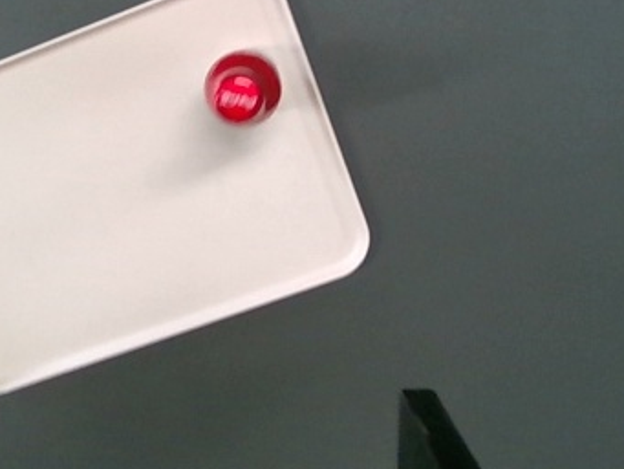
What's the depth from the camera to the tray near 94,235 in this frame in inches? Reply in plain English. Maybe 23.2 in.
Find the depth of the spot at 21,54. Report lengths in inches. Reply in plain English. The depth is 21.4 in.
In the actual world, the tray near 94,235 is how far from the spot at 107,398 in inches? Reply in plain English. About 5.9 in, straight-line.
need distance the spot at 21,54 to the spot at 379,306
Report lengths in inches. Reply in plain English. About 14.5 in.
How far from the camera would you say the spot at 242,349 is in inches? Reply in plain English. About 24.6 in from the camera.
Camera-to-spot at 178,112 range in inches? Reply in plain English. That's 22.4 in.
